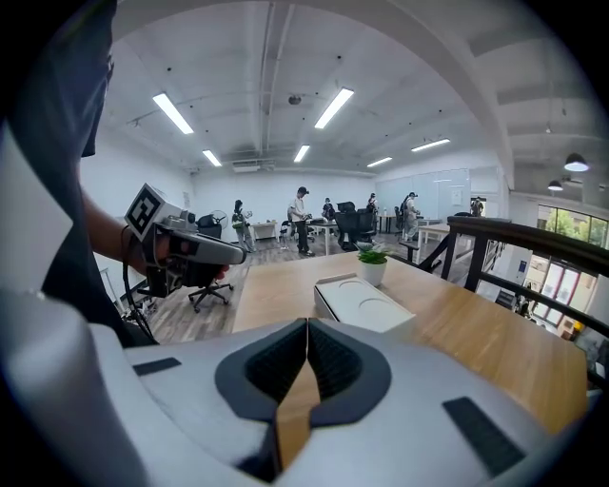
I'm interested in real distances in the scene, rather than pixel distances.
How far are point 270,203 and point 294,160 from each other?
5.791 feet

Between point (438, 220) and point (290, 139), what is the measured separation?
17.756 feet

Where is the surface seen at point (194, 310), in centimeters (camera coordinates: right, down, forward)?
(-142.1, 82.4, 146.4)

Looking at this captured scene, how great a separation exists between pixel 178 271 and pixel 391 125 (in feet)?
17.253

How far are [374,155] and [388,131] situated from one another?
165.2 centimetres

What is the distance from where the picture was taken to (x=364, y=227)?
8.037 feet

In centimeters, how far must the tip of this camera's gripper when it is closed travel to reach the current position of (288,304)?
37.5

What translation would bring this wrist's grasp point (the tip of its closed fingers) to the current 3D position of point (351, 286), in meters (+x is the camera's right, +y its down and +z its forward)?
(0.137, 0.065, 0.290)

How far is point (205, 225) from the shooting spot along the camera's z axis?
177.6cm

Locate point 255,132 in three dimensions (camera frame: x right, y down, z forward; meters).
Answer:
(-1.372, -3.044, 3.164)

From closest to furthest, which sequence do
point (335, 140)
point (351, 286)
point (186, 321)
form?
1. point (351, 286)
2. point (186, 321)
3. point (335, 140)

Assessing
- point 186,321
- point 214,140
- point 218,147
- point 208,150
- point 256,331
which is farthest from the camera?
point 218,147

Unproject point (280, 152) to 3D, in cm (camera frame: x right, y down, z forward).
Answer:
(-92.9, -329.4, 452.5)

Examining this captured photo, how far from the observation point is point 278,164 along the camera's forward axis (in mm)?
4916

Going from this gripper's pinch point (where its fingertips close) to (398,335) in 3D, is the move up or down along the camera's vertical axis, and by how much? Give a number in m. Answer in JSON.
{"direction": "down", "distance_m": 0.127}

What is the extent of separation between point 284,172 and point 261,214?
186.1 centimetres

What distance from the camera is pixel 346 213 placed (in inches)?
89.87

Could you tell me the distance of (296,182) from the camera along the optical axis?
17.325 ft

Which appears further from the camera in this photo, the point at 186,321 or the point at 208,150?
the point at 208,150

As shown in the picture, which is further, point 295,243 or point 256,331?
point 295,243

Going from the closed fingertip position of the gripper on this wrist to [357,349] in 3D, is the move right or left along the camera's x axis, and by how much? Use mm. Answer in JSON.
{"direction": "right", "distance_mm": 31}

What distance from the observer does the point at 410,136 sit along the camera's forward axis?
3.373m

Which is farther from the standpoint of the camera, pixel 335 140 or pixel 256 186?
pixel 256 186

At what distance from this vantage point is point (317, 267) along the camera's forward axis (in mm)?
744

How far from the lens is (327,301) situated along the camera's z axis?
34.4 cm

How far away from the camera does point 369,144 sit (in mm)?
4233

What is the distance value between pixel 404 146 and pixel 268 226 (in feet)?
19.274
